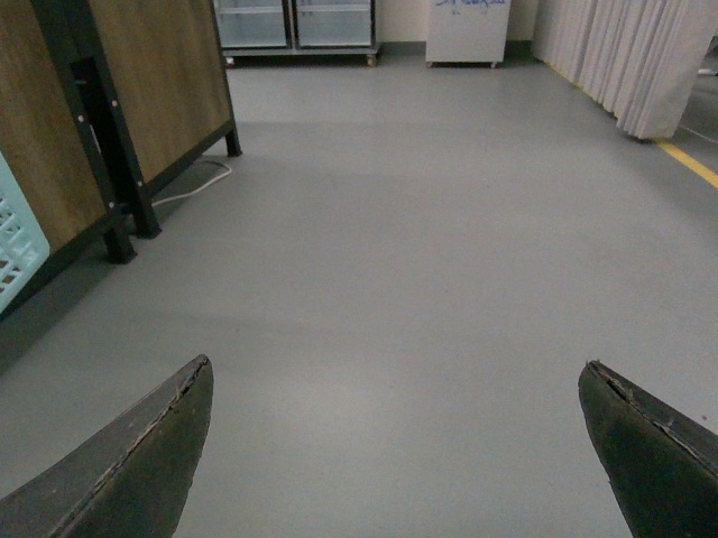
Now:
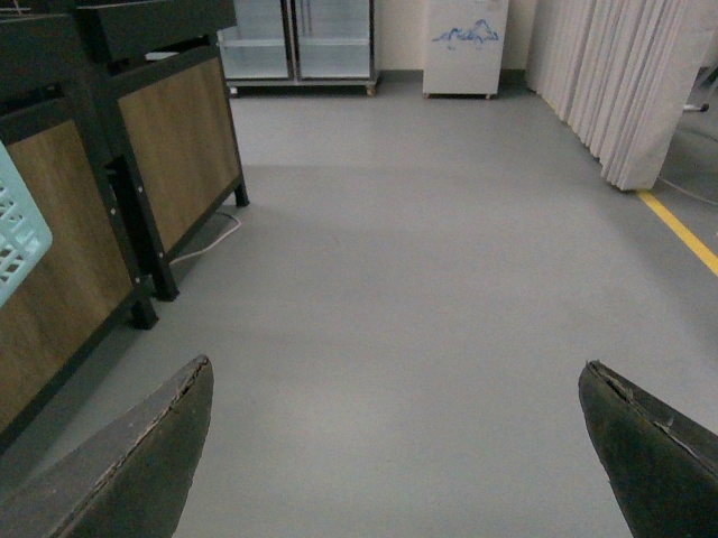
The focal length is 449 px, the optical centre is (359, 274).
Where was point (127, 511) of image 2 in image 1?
on the gripper
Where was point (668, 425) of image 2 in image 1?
on the gripper
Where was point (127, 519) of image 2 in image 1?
on the gripper
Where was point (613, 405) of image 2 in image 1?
on the gripper
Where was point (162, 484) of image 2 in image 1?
on the gripper
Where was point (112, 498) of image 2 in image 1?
on the gripper
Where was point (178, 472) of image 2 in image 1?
on the gripper
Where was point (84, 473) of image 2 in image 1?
on the gripper
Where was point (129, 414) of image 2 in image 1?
on the gripper
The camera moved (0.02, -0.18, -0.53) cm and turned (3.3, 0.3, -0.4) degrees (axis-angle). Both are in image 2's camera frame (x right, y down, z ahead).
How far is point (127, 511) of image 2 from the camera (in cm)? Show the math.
In image 1: it moves with the camera, so can't triangulate
Depth: about 6.9 cm
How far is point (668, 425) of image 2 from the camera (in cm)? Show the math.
In image 1: it moves with the camera, so can't triangulate
Depth: about 7.6 cm
